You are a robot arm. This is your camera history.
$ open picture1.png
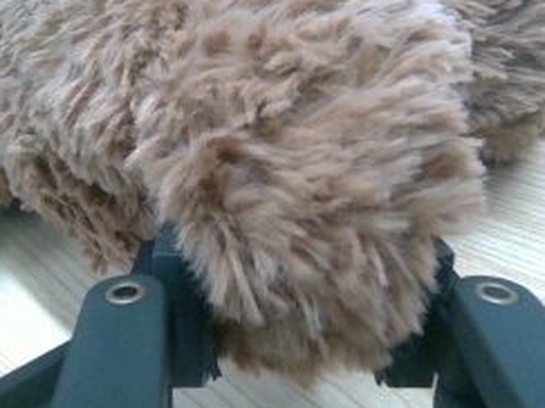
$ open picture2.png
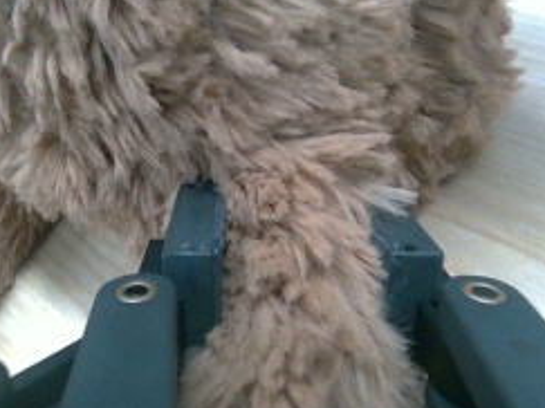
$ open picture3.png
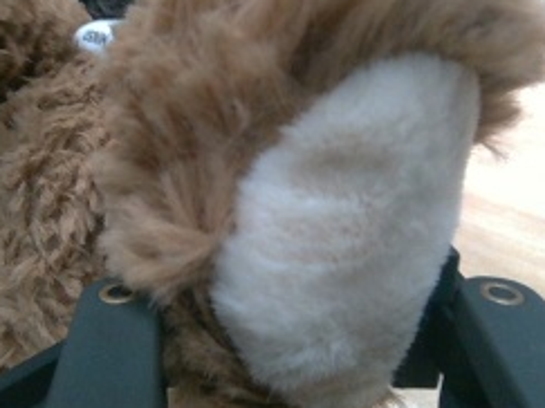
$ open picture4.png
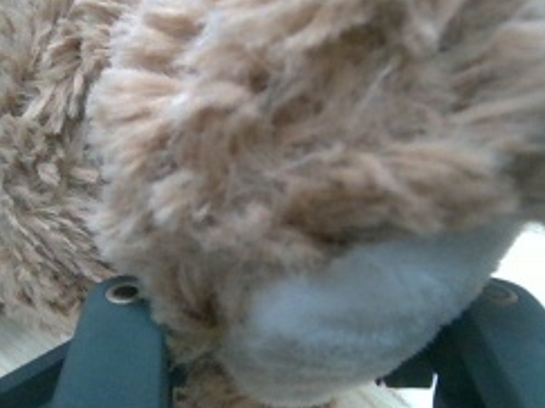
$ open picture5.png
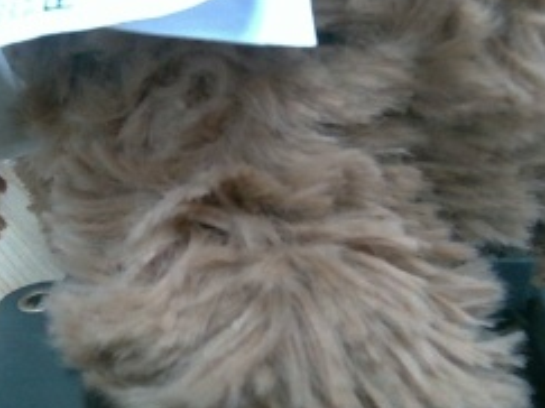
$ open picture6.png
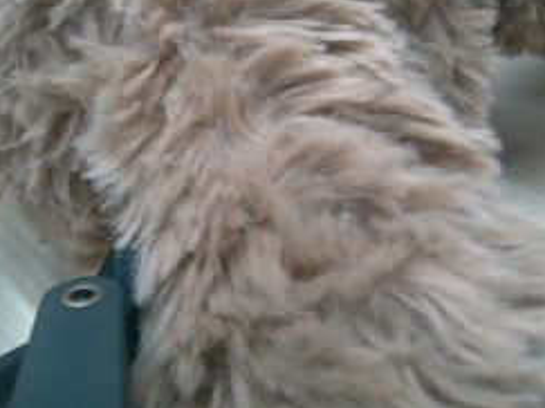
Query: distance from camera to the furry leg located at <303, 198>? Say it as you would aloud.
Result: Three inches.
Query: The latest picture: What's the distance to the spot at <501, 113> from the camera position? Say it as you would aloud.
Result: Seven inches.
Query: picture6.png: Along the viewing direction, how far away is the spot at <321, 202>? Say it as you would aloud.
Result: Three inches.
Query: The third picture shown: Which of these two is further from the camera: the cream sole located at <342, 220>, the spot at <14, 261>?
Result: The spot at <14, 261>.
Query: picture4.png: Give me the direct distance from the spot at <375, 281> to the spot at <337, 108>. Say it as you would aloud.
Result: One inch.
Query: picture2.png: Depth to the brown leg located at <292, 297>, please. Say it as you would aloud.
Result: Three inches.
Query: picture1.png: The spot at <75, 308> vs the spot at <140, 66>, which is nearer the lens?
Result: The spot at <140, 66>.
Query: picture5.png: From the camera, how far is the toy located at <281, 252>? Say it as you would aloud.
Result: Three inches.
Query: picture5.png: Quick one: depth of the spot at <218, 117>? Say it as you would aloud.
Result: Three inches.
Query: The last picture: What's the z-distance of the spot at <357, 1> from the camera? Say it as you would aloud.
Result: Three inches.
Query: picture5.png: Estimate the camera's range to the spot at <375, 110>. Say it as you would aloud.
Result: Three inches.
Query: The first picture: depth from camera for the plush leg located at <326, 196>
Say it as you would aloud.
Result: Three inches.
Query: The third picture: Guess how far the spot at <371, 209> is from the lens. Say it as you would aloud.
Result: Three inches.
